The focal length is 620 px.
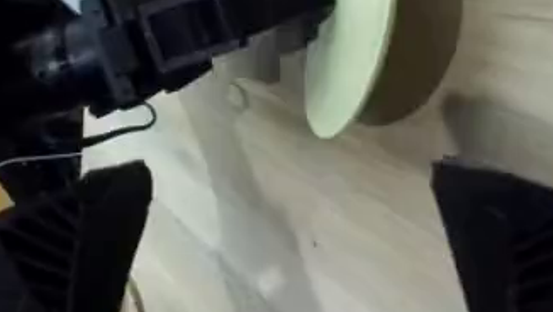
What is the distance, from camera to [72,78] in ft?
1.22

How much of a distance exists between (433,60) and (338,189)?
0.341ft

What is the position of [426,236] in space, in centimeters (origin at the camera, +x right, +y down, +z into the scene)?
(7.9, 4.2, 32.8)

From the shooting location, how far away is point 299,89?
1.293ft

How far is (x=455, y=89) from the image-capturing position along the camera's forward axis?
30.4 cm

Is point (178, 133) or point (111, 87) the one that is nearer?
point (111, 87)

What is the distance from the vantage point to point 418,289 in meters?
0.34

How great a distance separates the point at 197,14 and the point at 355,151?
0.392 feet

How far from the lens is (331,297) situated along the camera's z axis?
39.3cm

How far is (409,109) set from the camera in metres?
0.33

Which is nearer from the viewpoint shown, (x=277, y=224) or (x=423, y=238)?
(x=423, y=238)

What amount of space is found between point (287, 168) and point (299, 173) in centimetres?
1.2

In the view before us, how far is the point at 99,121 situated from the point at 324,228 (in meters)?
0.34

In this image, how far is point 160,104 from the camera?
540 millimetres

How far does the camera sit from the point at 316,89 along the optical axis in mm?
359

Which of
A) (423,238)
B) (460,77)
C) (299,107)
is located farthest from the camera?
(299,107)

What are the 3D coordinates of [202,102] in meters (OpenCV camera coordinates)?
(-0.058, -0.042, 0.488)

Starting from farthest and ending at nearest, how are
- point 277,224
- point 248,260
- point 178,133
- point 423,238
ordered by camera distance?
1. point 178,133
2. point 248,260
3. point 277,224
4. point 423,238

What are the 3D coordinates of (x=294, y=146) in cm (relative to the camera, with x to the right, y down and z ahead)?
(1.2, -0.6, 40.5)

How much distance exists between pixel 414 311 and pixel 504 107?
124mm

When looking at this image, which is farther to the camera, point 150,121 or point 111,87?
point 150,121

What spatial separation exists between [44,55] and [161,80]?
3.04 inches

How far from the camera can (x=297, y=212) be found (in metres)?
0.41
